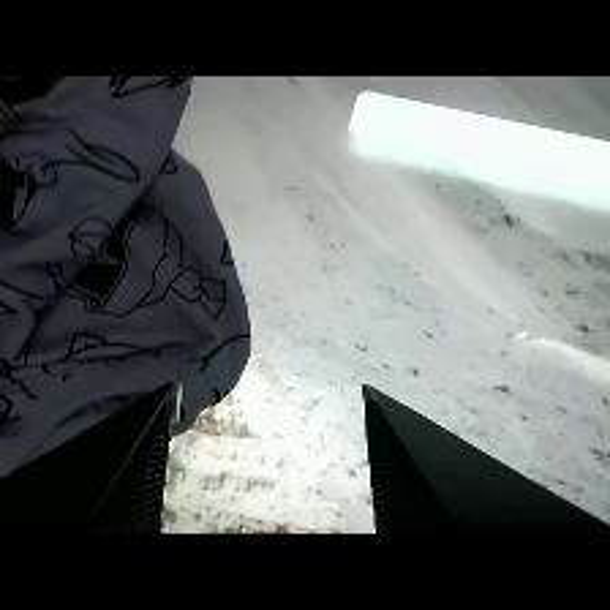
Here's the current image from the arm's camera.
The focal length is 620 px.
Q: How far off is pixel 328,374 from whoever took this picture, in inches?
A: The camera is 15.6in from pixel 328,374.
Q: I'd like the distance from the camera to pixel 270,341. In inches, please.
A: It's roughly 15.8in from the lens.
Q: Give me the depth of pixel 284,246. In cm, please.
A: About 40.8cm.
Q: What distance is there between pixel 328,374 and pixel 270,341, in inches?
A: Looks like 1.7in.
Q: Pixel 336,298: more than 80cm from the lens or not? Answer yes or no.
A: No.
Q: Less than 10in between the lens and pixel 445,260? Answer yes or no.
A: No.
